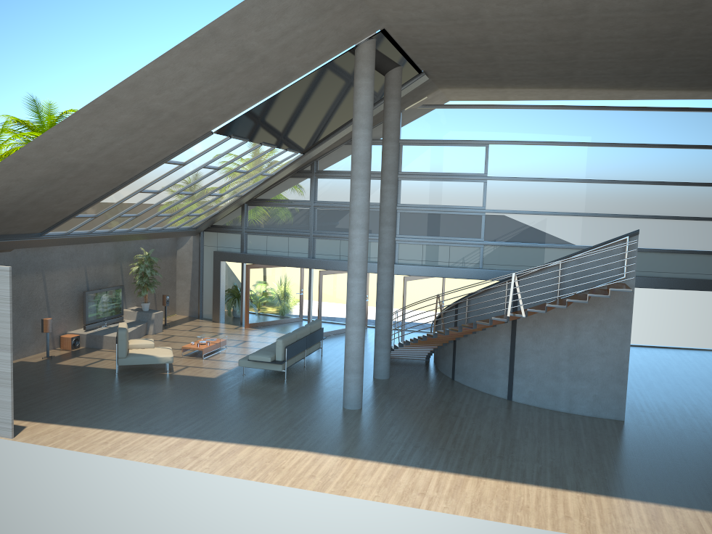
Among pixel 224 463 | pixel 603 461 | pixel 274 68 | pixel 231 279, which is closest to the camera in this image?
pixel 224 463

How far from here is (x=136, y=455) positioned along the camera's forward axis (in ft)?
32.2

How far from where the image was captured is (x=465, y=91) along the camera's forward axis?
17775 millimetres

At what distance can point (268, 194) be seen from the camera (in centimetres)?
1965

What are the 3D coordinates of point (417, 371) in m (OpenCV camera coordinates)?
(1.47, 2.50, 15.34)

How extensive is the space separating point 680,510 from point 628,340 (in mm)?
4024

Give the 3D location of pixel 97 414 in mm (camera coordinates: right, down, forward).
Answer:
(-4637, 2651, 11560)

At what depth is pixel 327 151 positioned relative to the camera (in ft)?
60.9

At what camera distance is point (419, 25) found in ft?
37.3

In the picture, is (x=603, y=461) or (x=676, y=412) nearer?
(x=603, y=461)

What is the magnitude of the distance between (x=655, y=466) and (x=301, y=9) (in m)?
8.85

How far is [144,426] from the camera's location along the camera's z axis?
11026 millimetres

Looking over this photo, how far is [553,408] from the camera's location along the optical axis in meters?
12.7

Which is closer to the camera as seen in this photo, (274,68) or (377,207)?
(274,68)

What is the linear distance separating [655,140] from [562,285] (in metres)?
6.96

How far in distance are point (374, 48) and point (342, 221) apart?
7518 millimetres

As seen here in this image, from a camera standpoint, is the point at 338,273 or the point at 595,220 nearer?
the point at 595,220

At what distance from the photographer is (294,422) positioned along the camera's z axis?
1151 centimetres

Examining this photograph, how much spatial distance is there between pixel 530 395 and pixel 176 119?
8.63 meters

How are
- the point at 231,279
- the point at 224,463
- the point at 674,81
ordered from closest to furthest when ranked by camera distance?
1. the point at 224,463
2. the point at 674,81
3. the point at 231,279

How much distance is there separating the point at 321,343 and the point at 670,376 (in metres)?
8.64

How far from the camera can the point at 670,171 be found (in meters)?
16.9

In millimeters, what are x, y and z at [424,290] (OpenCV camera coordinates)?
(1981, 684, 18695)
